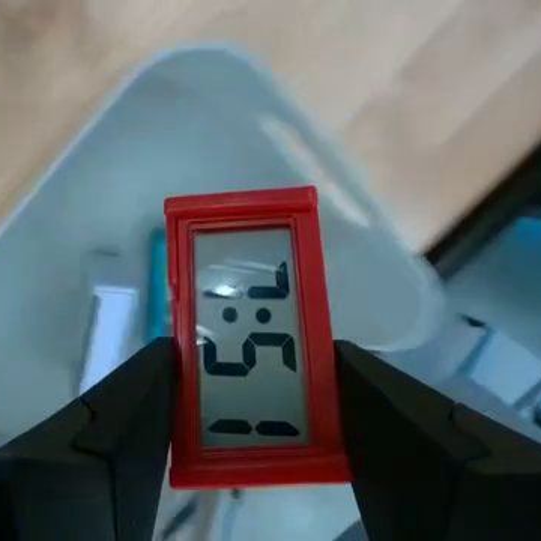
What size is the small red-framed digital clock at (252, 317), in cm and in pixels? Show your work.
Actual size ~ 6.0 cm
Edge pixels: (246, 192), (260, 484)
Apparent size = sqrt((260 - 246)**2 + (484 - 192)**2) = 292 px
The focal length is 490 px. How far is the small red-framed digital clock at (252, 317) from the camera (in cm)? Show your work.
Distance from the camera = focal length * actual size / apparent size = 490 * 6.0 / 292 = 10.1 cm
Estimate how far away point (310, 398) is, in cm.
9.6
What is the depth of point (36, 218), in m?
0.205
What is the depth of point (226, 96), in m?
0.207
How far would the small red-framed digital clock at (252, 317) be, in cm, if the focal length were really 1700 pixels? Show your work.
Distance from the camera = focal length * actual size / apparent size = 1700 * 6.0 / 292 = 34.9 cm
